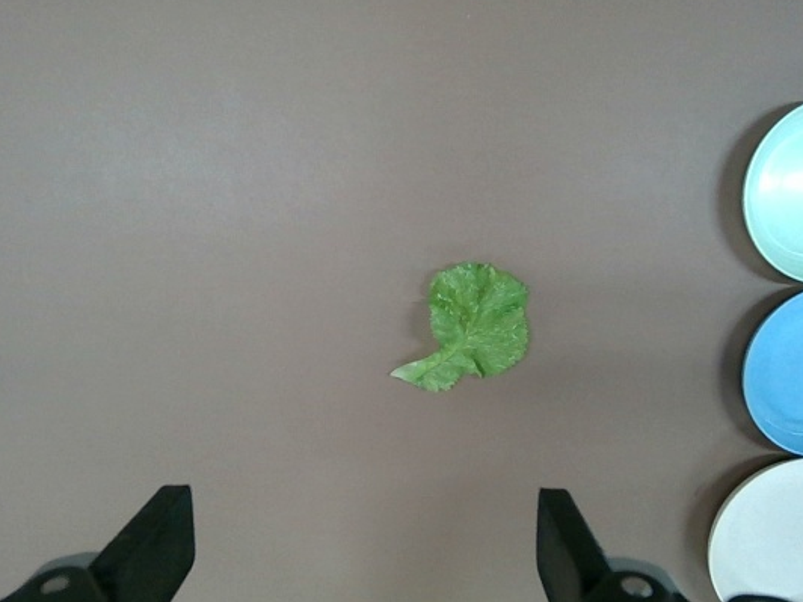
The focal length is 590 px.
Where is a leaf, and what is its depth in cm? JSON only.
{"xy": [479, 323], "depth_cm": 63.8}
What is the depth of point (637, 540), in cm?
69.4
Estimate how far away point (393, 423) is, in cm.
66.4
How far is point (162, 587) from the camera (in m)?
0.13
